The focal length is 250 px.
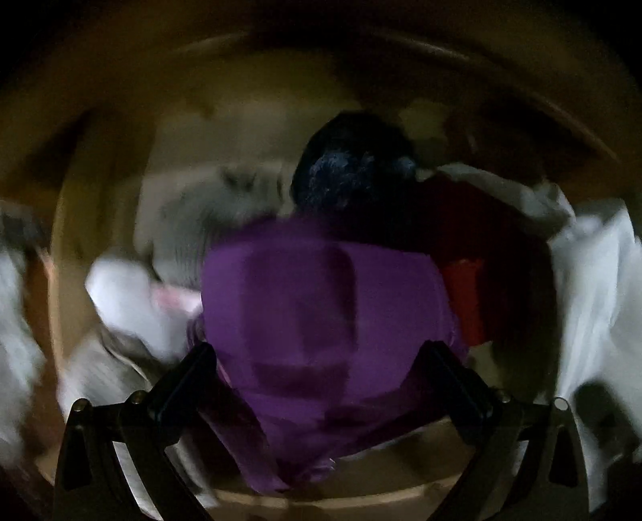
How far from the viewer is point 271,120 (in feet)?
0.59

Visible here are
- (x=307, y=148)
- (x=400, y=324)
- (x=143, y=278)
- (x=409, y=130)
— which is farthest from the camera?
(x=409, y=130)

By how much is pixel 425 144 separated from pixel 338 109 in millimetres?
83

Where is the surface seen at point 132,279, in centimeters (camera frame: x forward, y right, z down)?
(12.9, -12.4, 0.5)

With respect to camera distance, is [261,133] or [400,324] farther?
[261,133]

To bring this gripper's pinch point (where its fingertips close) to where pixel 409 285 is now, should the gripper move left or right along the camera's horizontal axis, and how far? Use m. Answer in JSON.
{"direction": "right", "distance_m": 0.037}

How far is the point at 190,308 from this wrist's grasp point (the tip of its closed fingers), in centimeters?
8.3

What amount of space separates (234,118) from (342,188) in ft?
0.41

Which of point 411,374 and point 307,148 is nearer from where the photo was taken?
point 411,374

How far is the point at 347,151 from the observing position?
146 millimetres

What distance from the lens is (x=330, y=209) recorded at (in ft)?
0.49

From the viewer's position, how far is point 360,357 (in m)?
0.10

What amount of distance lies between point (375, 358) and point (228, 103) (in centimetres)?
21.7

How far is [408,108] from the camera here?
178mm

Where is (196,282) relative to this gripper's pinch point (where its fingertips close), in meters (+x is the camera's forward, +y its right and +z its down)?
(0.012, -0.077, -0.028)

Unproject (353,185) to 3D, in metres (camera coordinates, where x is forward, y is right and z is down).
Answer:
(0.146, 0.021, -0.054)

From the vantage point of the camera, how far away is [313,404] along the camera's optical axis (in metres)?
0.10

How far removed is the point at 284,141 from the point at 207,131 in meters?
0.07

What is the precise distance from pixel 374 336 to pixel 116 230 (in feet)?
0.72

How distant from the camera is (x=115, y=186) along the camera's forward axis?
0.502 ft

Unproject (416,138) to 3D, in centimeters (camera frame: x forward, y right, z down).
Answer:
(18.4, 8.5, -11.8)

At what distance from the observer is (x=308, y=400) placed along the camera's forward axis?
4.03 inches

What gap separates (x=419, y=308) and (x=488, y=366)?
0.492 feet

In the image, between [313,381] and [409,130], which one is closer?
[313,381]

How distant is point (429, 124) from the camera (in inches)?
7.29

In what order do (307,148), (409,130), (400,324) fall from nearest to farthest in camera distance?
(400,324)
(307,148)
(409,130)

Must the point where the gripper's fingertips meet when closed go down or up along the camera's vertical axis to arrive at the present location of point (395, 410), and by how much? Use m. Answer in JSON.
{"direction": "down", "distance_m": 0.031}
